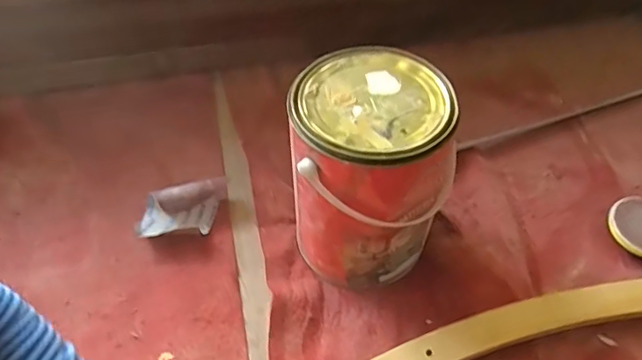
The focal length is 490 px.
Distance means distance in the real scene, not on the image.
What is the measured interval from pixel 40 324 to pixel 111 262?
0.327 metres

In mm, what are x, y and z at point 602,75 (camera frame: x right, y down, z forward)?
(566, -209, 993)

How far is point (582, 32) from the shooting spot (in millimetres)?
1063

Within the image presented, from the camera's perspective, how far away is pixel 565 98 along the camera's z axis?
928 mm

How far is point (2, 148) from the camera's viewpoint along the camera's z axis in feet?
2.549

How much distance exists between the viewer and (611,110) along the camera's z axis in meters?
0.859

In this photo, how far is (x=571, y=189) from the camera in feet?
2.477

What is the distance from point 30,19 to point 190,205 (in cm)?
37.9

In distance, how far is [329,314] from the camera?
614mm

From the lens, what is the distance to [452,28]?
3.288 feet

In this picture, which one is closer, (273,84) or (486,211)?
(486,211)

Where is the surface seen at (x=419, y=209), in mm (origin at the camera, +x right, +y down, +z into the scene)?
(111, 33, 555)

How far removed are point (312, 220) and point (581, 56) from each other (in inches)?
29.61

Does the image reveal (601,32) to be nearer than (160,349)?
No

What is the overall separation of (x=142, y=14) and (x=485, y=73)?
0.591 m

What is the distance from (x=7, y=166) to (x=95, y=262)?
0.861 ft

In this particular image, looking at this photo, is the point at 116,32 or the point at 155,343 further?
the point at 116,32

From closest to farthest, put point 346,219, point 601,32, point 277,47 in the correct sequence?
point 346,219
point 277,47
point 601,32

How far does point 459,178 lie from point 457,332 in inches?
10.28

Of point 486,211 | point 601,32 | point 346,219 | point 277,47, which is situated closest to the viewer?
point 346,219

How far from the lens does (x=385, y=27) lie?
94.1 centimetres

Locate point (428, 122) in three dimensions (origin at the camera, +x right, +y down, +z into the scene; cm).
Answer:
(10.7, -5.7, 49.2)

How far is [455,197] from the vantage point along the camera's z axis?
742 mm
